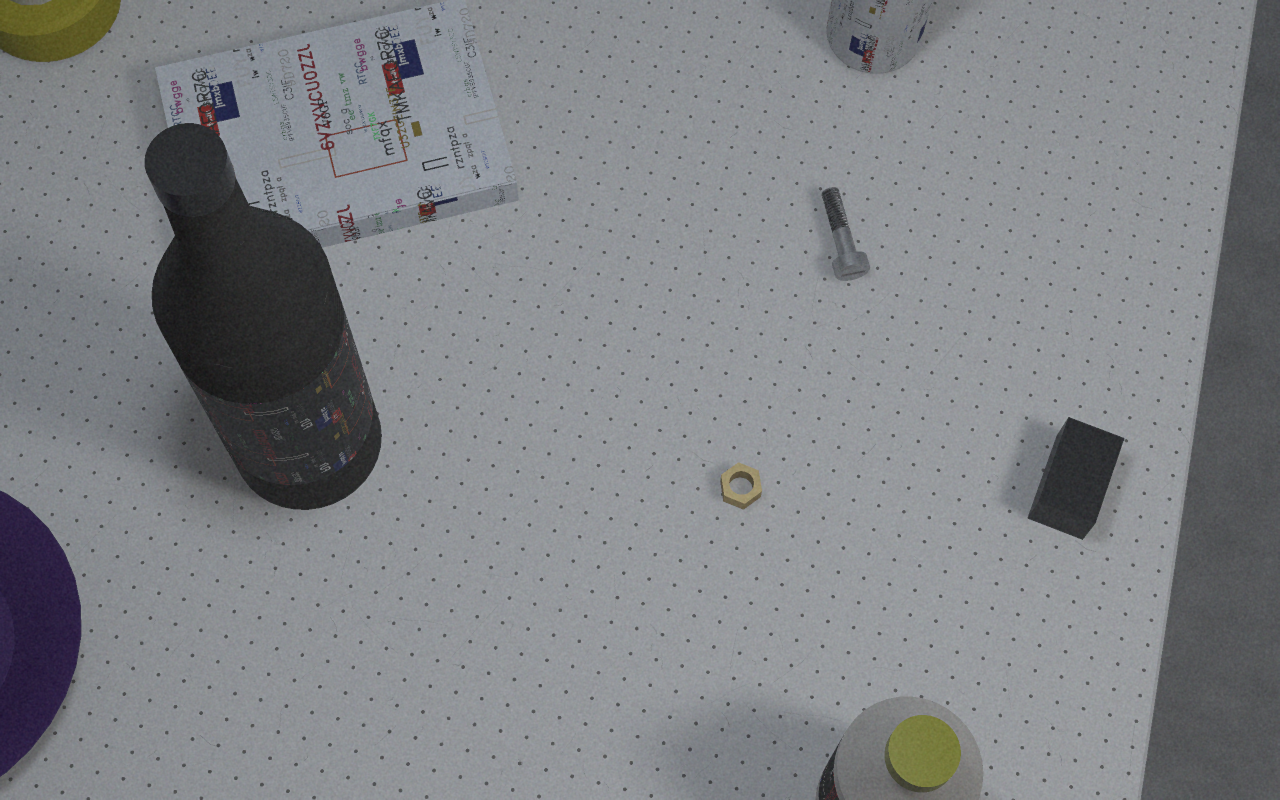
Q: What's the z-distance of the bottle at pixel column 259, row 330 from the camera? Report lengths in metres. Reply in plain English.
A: 0.781 m or so.
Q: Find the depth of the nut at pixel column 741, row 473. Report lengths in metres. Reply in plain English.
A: 0.971 m, roughly.
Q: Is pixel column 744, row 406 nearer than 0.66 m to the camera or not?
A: No.
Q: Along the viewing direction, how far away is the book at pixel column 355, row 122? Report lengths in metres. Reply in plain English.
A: 1.023 m from the camera.
